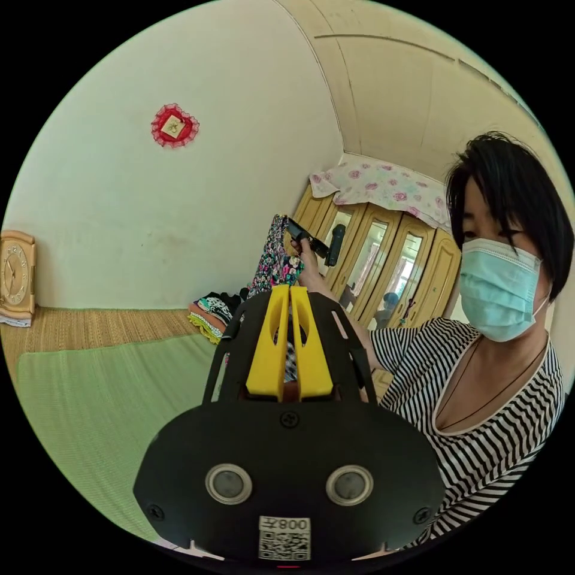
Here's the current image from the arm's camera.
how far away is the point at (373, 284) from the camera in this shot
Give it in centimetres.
about 156.9 centimetres
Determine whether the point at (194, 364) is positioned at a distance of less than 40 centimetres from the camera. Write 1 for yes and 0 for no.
0
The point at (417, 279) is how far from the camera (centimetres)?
about 138.7 centimetres
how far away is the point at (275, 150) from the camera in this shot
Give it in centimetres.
about 116.5 centimetres
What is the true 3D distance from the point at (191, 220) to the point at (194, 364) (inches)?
about 34.4 inches
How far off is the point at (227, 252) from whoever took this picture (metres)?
about 1.343 metres
